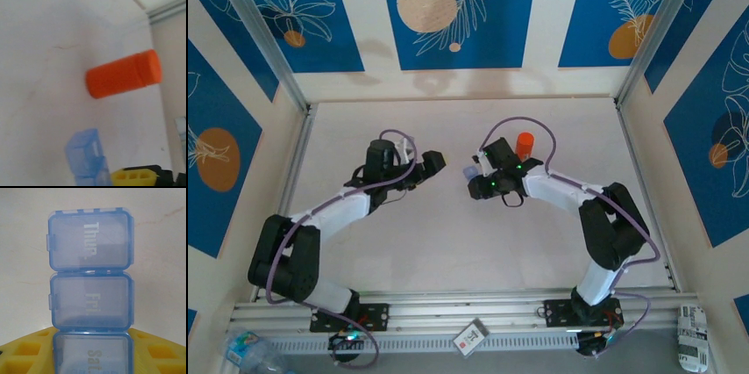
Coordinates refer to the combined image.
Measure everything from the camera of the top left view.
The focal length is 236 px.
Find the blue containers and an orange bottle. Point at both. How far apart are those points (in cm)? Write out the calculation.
Blue containers: pixel (89, 169), depth ≈ 18.9 cm
Orange bottle: pixel (124, 74), depth ≈ 34.1 cm
Offset in the image plane ≈ 12.3 cm
Depth offset = 34.1 - 18.9 = 15.2 cm
Straight-line distance = sqrt(offset in the image plane^2 + depth offset^2) = sqrt(12.3^2 + 15.2^2) = 19.6 cm
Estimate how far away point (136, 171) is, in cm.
24.2
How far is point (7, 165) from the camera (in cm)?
24.2
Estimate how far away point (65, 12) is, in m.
0.37
